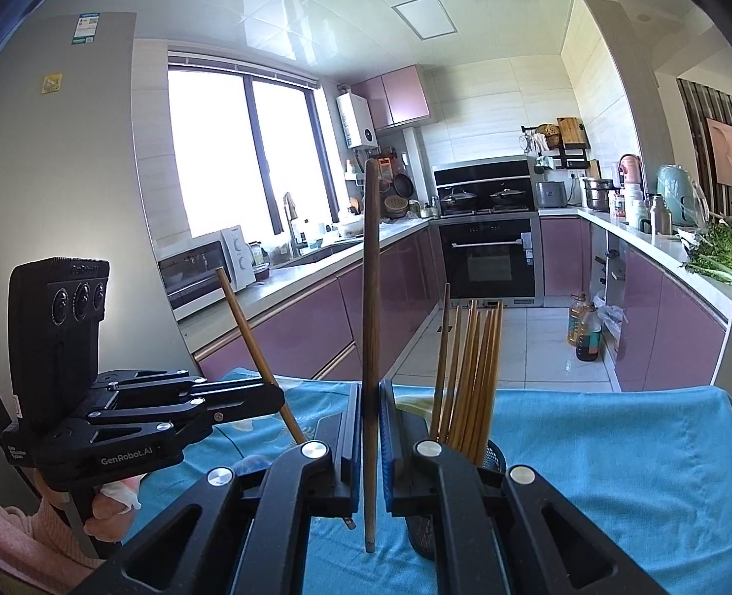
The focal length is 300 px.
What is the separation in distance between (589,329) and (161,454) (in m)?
1.90

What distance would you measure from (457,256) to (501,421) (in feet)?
7.31

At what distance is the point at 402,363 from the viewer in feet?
6.24

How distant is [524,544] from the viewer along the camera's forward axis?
0.04m

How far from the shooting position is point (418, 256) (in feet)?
7.48

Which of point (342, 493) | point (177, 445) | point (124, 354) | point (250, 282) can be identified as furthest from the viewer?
point (250, 282)

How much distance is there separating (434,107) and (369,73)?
0.70m

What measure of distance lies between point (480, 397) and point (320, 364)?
99.9 centimetres

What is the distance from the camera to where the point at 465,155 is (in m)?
2.56

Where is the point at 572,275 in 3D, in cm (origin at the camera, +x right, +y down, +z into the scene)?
(163.5, -19.9, 200.2)

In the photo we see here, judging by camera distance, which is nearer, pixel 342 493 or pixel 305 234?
pixel 342 493

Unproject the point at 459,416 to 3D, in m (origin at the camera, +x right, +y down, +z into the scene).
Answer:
(0.074, 0.093, 0.218)

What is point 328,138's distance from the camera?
2332 mm

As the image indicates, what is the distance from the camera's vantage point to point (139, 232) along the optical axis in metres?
0.50

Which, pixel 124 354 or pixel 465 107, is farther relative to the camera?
pixel 465 107

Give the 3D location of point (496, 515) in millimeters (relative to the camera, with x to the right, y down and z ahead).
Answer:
(33, 55, 57)

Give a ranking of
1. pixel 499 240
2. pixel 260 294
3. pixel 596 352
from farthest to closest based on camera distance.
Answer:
pixel 499 240 → pixel 596 352 → pixel 260 294

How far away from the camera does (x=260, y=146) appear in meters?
1.77

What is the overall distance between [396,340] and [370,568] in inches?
64.60

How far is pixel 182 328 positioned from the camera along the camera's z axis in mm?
794

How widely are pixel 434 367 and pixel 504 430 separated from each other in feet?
5.04

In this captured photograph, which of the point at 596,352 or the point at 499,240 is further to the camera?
the point at 499,240

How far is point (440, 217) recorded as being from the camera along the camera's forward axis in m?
2.67
